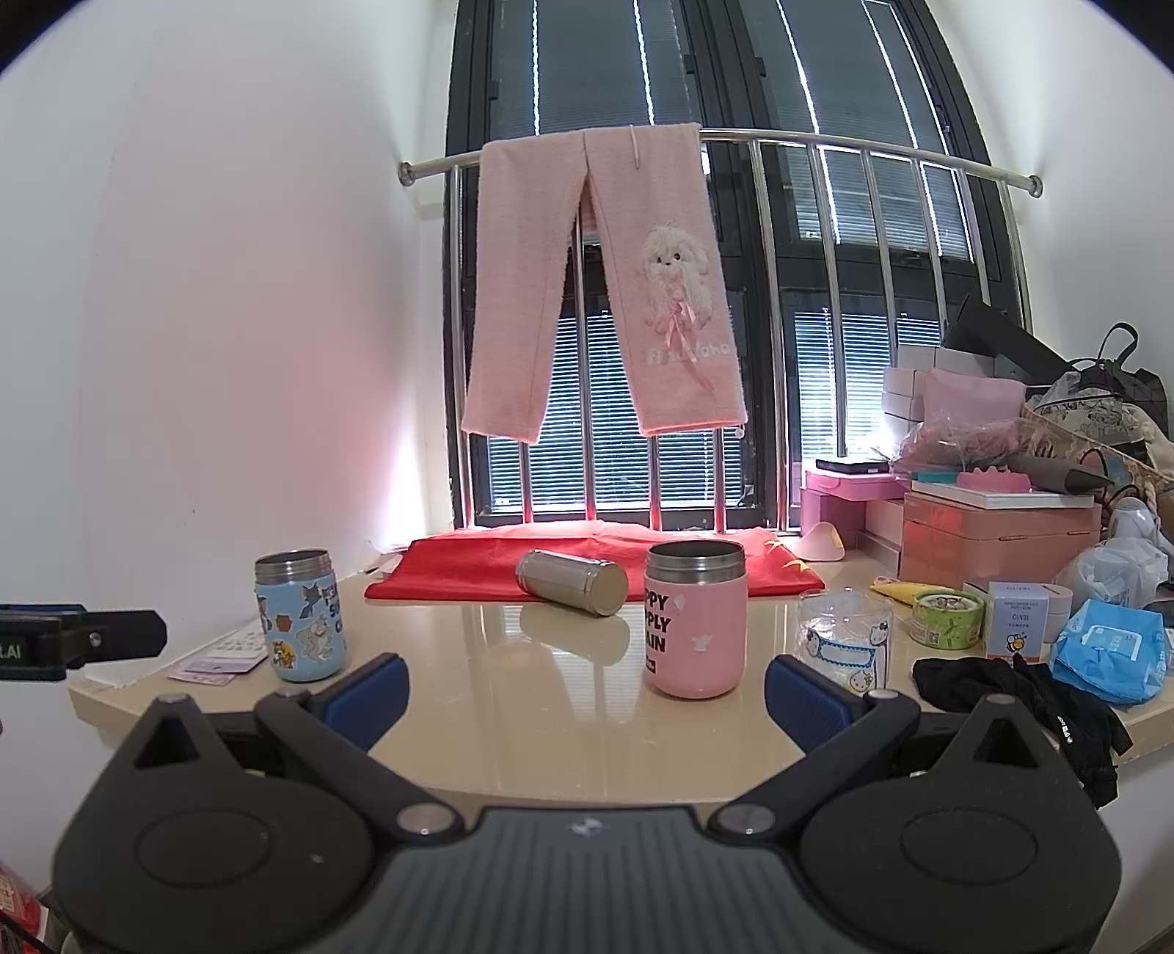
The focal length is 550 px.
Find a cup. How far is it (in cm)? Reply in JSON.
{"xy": [695, 581], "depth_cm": 39.2}
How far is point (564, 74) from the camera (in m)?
1.082
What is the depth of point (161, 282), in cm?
43.9
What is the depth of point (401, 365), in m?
1.113
